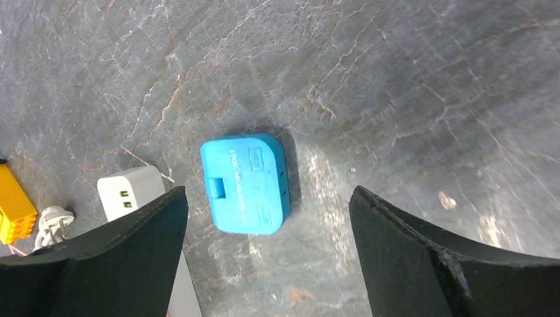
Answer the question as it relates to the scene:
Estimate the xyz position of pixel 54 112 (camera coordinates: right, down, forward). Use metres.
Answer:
(-0.243, -0.049, 0.324)

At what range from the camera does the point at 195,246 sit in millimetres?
267

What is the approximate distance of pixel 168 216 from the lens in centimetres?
11.9

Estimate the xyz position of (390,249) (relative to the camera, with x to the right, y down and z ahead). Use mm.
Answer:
(35, 29, 100)

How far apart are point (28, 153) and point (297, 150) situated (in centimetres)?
37.6

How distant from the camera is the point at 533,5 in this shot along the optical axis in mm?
128

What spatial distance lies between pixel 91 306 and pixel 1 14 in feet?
1.35

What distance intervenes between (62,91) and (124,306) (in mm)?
306

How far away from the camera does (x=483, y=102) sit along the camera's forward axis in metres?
0.14

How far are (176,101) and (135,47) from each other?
0.06 metres

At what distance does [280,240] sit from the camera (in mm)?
220

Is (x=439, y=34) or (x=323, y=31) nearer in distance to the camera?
(x=439, y=34)

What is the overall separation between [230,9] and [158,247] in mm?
151

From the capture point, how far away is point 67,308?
0.06 meters

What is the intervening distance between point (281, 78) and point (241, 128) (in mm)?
46

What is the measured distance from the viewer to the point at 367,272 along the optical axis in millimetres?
123

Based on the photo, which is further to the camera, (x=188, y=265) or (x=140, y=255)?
(x=188, y=265)

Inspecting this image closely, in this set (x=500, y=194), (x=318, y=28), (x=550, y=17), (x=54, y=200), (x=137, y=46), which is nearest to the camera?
(x=550, y=17)

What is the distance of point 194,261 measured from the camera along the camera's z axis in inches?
10.74

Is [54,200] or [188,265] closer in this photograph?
[188,265]

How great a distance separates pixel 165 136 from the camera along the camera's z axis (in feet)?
0.82

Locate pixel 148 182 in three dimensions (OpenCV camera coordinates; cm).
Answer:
(-10.9, 2.0, 25.4)

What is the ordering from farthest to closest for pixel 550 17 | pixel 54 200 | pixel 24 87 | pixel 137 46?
1. pixel 54 200
2. pixel 24 87
3. pixel 137 46
4. pixel 550 17
